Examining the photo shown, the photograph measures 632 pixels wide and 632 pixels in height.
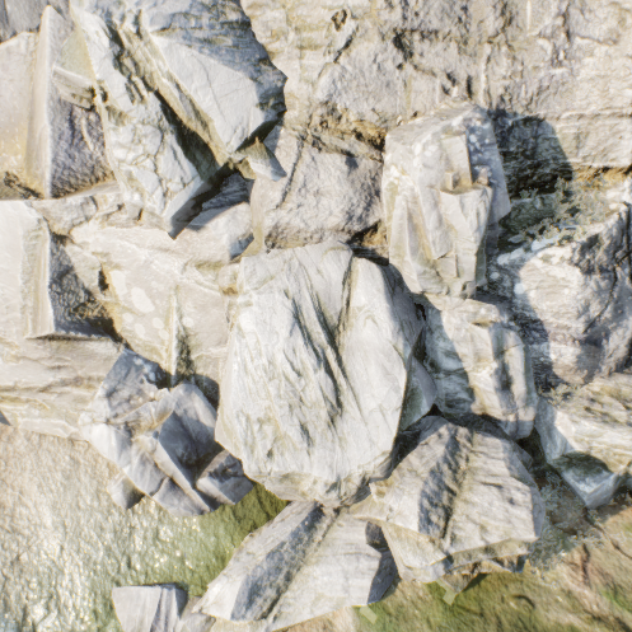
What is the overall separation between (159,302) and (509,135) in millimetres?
9889

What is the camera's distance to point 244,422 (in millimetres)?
10419

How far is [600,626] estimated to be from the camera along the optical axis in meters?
9.32

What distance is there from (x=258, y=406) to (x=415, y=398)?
12.5 ft

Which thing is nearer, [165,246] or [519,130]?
[519,130]

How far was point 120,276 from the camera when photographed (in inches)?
444

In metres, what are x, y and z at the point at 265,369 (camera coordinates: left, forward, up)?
(1.30, 10.16, -1.30)

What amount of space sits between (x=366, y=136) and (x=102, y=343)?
9403mm

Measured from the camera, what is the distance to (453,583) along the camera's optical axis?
32.5 ft

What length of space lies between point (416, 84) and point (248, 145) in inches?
163

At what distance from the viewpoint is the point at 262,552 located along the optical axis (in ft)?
35.3

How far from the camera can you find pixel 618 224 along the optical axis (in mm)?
9478

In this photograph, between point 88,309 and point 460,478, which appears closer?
point 460,478

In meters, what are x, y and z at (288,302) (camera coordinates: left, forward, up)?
(0.72, 10.09, 0.38)

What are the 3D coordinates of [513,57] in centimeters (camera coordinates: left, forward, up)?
(-438, 902, 579)

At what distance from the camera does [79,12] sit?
30.7 ft

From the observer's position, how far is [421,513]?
8.97 m

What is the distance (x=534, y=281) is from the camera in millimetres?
9981

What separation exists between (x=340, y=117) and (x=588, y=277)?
6937 mm

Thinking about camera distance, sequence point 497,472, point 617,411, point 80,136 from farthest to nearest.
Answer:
point 80,136
point 617,411
point 497,472

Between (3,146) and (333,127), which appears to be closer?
(333,127)

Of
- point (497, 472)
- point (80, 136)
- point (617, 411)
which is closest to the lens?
point (497, 472)

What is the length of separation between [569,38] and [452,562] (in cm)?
1142
